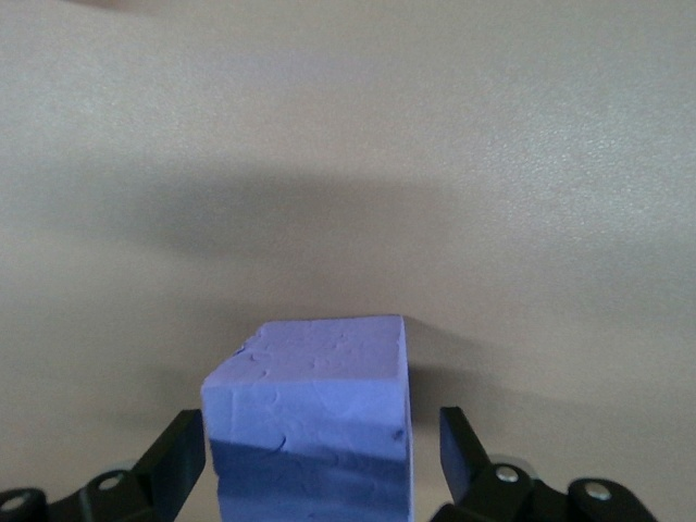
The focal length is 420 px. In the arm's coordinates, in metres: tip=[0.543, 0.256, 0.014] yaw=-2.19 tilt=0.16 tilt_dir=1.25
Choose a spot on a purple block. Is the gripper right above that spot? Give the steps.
Purple block: at (308, 408)
Where the gripper would land: (322, 415)
Offset right in the image ≈ 0.005 m (measured in the arm's xy plane; from this camera angle, the point appears left of the landing spot)
Offset up in the image ≈ 0.026 m
Image right, in the arm's axes = (cos(yaw), sin(yaw)) = (cos(-2.19), sin(-2.19)) = (-0.580, -0.814)
Image up, in the arm's axes = (-sin(yaw), cos(yaw)) = (0.814, -0.580)
Move = offset right × image right + offset up × image up = 0.005 × (-0.580, -0.814) + 0.026 × (0.814, -0.580) = (0.018, -0.019) m
Target = tip + move = (0.543, 0.256) + (0.018, -0.019) = (0.561, 0.237) m
Distance to move = √(0.018² + (-0.019)²) = 0.026 m
Lined up (within 0.02 m)? 0.026 ≥ 0.02, so no
